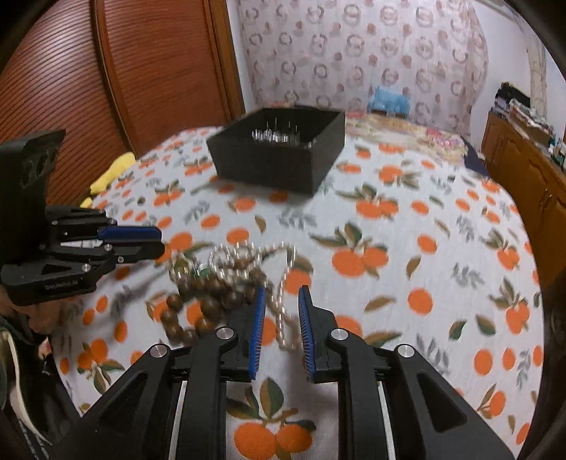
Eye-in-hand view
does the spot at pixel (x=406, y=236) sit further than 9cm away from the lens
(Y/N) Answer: Y
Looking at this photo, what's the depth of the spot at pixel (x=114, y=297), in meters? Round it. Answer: The spot at pixel (x=114, y=297) sits about 0.16m away.
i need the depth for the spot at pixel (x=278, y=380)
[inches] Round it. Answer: Approximately 4in.
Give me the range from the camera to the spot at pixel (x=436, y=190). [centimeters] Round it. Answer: The spot at pixel (x=436, y=190) sits about 20cm away.
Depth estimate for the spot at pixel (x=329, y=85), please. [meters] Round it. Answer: Its depth is about 1.62m.
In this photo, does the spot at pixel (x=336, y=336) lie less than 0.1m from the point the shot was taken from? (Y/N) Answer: Y
